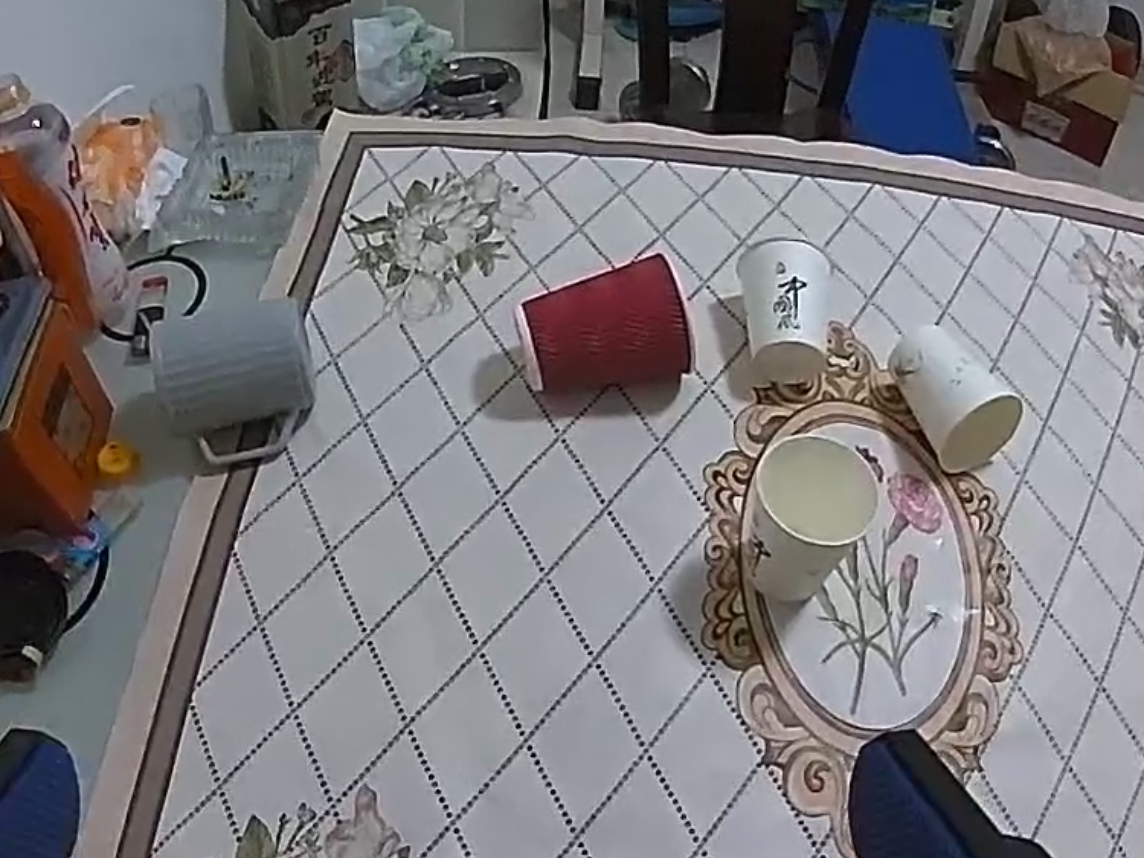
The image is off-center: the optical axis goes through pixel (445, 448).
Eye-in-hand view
Roughly where is the red cup relative to the camera, in centimetres? Use x right, y down, z forward for the axes and give x, y, z. (9.8, -7.6, 60.3)
